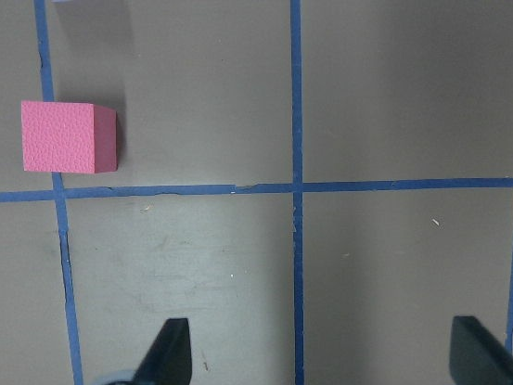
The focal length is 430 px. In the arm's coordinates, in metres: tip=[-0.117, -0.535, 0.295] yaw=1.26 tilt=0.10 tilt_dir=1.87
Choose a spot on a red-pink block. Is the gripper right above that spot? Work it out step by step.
Red-pink block: at (68, 138)
Going straight down, the gripper lands at: (283, 216)
Gap right in the picture ≈ -0.185 m
Gap up in the picture ≈ 0.081 m
Picture right, in the arm's axes = (cos(yaw), sin(yaw)) = (cos(1.26), sin(1.26)) = (0.306, 0.952)
Picture up, in the arm's axes = (-sin(yaw), cos(yaw)) = (-0.952, 0.306)
Move = gap right · picture right + gap up · picture up = -0.185 · (0.306, 0.952) + 0.081 · (-0.952, 0.306) = (-0.134, -0.151) m
New position = tip + move = (-0.117, -0.535) + (-0.134, -0.151) = (-0.251, -0.686) m
Distance to move = √((-0.134)² + (-0.151)²) = 0.202 m
Lined up (within 0.02 m)? 0.202 ≥ 0.02, so no
